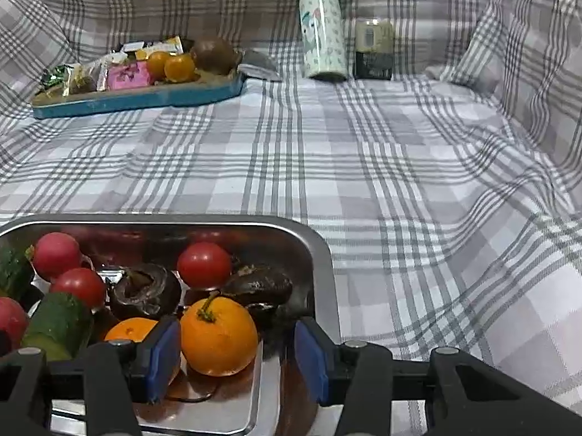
The answer for where the soft plaid cloth at [491, 203] is vertically in the image relative to the tangerine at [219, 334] is up.
Sliding the tray at [262, 399] over to the red fruit at [203, 266] would move it in the image in this vertical direction: up.
The horizontal direction the cherry tomato at [79, 281] must move in the image to reach the soft plaid cloth at [491, 203] is right.
Horizontal move in the image needed to bring the tray at [262, 399] to the cherry tomato at [79, 281]: left.
Moving the cherry tomato at [79, 281] over to the red fruit at [203, 266] requires a horizontal shift in the frame to the right.
The soft plaid cloth at [491, 203], when compared with the tangerine in the photo, sits on the right.
